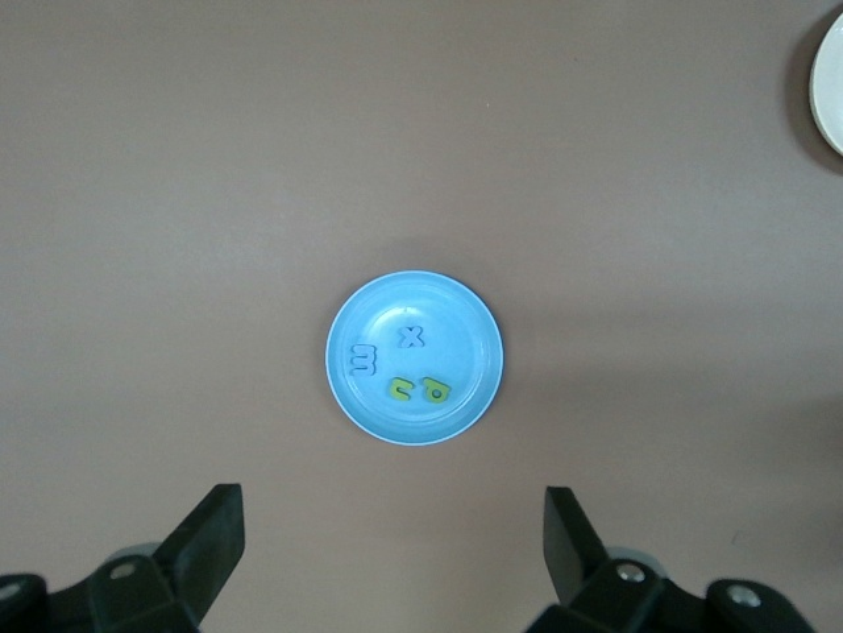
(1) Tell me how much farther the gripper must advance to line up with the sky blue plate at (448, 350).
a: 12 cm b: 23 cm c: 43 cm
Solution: c
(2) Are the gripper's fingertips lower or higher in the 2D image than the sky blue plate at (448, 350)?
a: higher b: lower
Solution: b
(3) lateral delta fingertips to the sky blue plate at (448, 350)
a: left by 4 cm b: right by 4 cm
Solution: b
